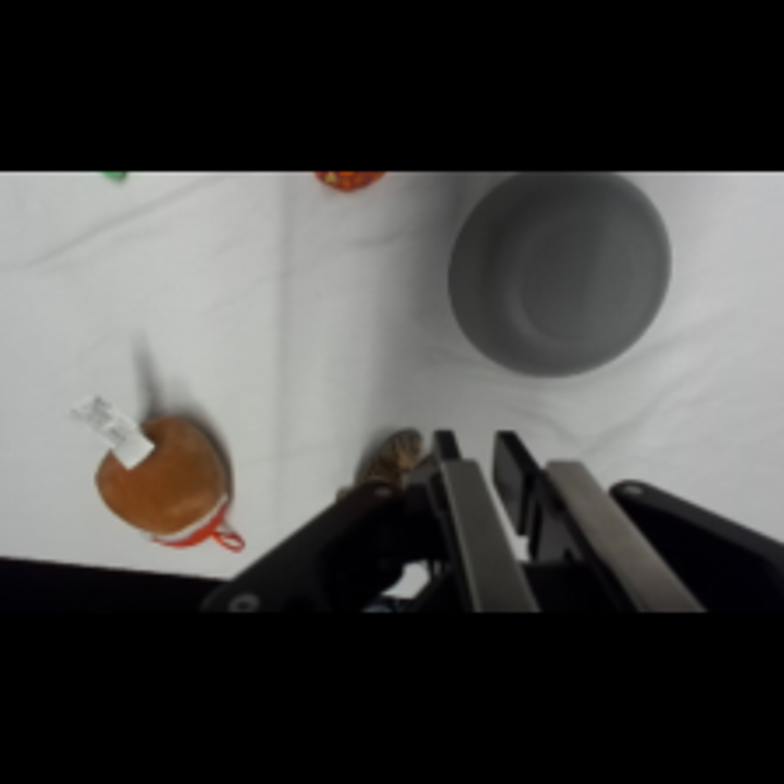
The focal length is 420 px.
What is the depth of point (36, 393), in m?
0.408
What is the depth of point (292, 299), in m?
0.371
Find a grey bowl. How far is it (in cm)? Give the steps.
Location: (561, 271)
Opposite edges: (449, 276), (666, 276)
Span in the image = 666 − 449 = 217 px
Real span ≈ 15.7 cm
Depth = focal length × real span ÷ span in the image = 420 × 15.7 ÷ 217 = 30.4 cm
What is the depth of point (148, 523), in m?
0.364
